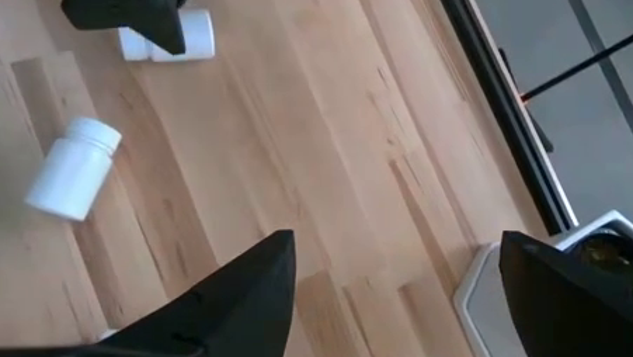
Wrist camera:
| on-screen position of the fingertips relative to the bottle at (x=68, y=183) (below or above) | below |
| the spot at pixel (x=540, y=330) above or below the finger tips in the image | below |
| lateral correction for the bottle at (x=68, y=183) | left by 9 inches |
